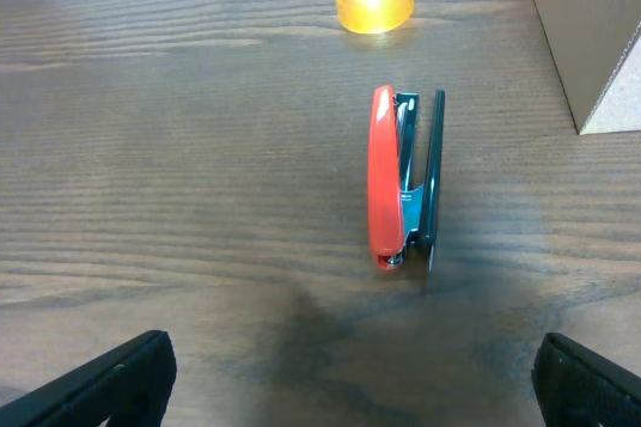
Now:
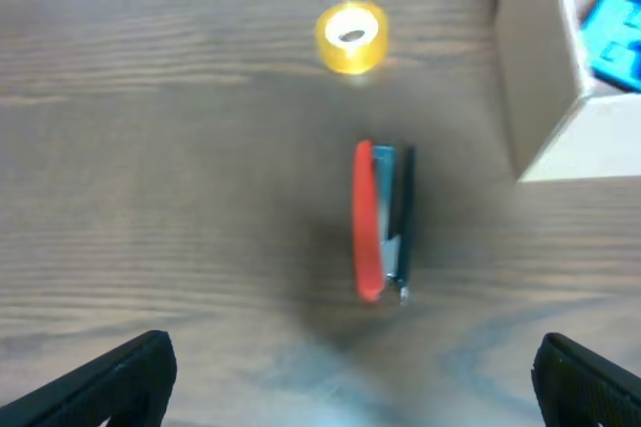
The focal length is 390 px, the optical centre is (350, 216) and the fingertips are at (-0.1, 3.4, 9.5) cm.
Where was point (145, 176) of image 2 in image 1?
[134, 134]
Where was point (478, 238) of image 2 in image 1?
[527, 197]
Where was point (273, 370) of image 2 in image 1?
[256, 356]
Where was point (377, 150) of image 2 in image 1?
[400, 95]
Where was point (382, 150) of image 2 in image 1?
[405, 96]
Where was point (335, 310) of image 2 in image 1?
[342, 282]
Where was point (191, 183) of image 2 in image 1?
[184, 140]
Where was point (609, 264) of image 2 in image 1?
out of view
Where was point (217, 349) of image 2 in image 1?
[184, 328]
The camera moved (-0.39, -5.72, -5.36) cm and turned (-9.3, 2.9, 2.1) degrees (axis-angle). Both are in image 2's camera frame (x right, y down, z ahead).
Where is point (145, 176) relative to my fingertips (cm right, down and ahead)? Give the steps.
Match in image 1: (134, 134)
Lens distortion: small
Without the rotation = (134, 134) rotated by (9.3, -2.9, -2.1) degrees = (92, 70)
Disparity in y = 70 - 176 = -106 px
Pixels from centre = 70 - 216 = -146 px
Depth = (focal length × move down - pixels from centre × move ahead) / disparity = (390 × (-5.72) - (-146) × (-5.36)) / (-106) = (-2230.8 - 782.56) / (-106) = -3013.36 / (-106) = 28.4 cm
Right of the camera ≈ -15.1 cm
Down from the camera ≈ -2.9 cm
Offset = (right, down, depth) - fingertips = (-15.1, -2.9, 28.4) - (-0.1, 3.4, 9.5) = (-15.0, -6.3, 18.9) cm
Between the fingers? no
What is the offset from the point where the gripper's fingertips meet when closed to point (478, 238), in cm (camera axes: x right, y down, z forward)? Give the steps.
Match in image 1: (527, 197)
Lens distortion: small
Without the rotation = (527, 197) rotated by (9.3, -2.9, -2.1) degrees = (505, 127)
Disparity in y = 127 - 238 = -111 px
Pixels from centre = 127 - 216 = -89 px
Depth = (focal length × move down - pixels from centre × move ahead) / disparity = (390 × (-5.72) - (-89) × (-5.36)) / (-111) = (-2230.8 - 477.04) / (-111) = -2707.84 / (-111) = 24.4 cm
Right of the camera = (x - centre x) × depth / focal length = (478 - 350) × 24.4 / 390 = 8.0 cm
Down from the camera = (y - centre y) × depth / focal length = (238 - 216) × 24.4 / 390 = 1.4 cm
Offset = (right, down, depth) - fingertips = (8.0, 1.4, 24.4) - (-0.1, 3.4, 9.5) = (8.1, -2.0, 14.9) cm
Between the fingers? no
